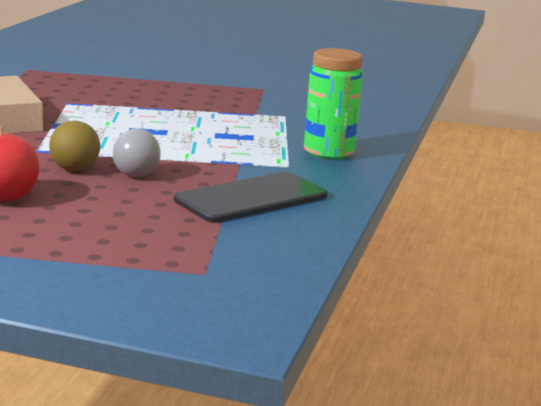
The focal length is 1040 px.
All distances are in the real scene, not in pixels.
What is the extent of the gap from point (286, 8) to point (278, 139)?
2.958 ft

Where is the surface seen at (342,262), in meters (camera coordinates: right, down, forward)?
(0.067, 0.056, 0.978)

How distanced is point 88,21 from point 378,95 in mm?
644

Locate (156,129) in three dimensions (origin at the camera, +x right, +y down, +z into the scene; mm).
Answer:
(-146, -94, 1325)

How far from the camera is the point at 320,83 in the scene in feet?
4.02

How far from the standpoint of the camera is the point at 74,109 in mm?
1383

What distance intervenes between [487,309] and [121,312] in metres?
1.95

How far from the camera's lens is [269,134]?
133.7cm

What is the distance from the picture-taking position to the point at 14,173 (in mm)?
1030

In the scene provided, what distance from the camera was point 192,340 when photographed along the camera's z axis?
818mm

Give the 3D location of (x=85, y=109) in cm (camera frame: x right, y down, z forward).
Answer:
(-24.8, -12.6, 139.0)

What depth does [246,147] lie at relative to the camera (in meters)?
1.28

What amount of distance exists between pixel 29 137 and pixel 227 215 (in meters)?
0.34

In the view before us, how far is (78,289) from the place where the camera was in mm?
888

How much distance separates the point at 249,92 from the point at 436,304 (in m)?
1.32

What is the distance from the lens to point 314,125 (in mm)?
1246

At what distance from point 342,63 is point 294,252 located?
0.31 metres

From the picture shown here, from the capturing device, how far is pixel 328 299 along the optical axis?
907 millimetres
